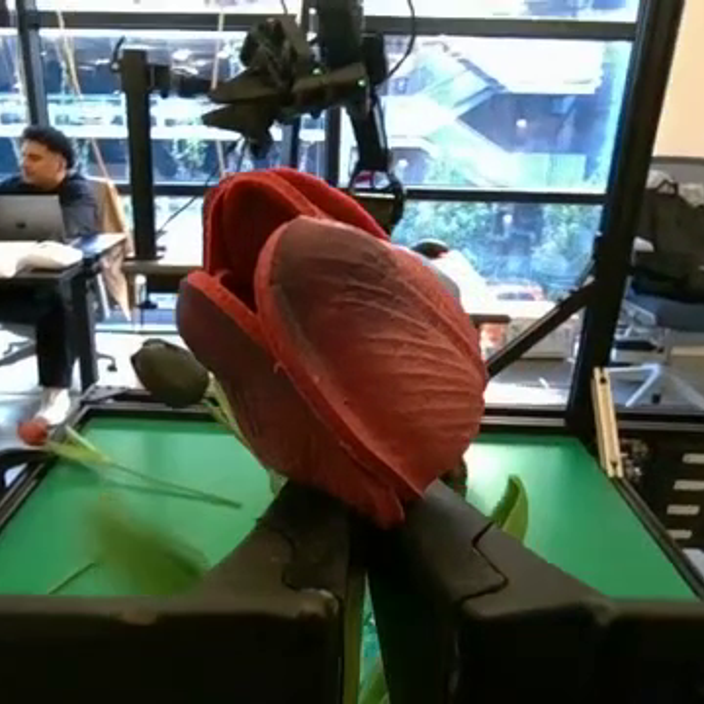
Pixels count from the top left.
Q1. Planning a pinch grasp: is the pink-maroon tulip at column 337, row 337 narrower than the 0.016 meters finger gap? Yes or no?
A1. No

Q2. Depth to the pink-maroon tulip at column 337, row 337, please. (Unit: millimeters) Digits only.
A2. 85

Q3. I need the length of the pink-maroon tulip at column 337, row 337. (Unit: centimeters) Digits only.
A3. 5.0

